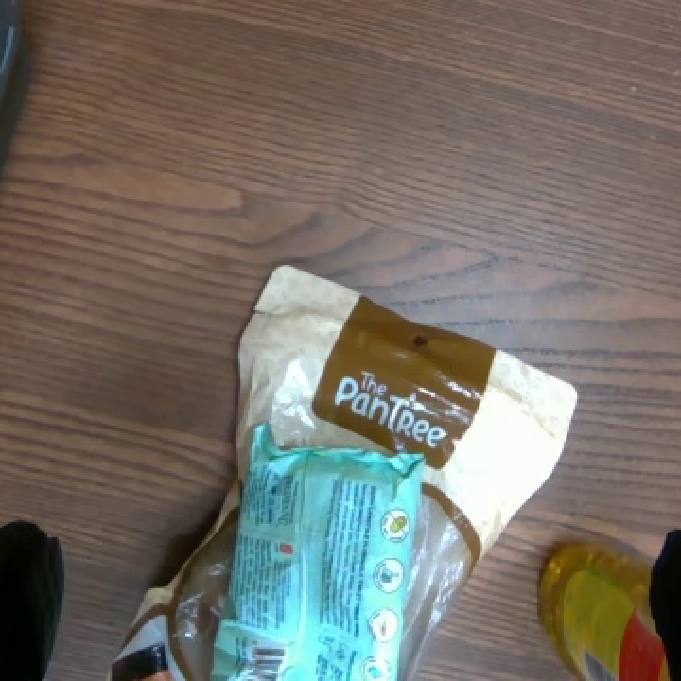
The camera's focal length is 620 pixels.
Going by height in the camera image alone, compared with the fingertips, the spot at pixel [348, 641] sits lower.
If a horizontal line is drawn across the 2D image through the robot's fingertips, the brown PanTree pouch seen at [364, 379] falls above it.
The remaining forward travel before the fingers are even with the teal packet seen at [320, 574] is 4 in.
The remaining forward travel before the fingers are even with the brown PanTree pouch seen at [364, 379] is 6 in.
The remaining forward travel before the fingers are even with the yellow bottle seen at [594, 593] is 5 in.
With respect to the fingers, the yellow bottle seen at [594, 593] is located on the right.
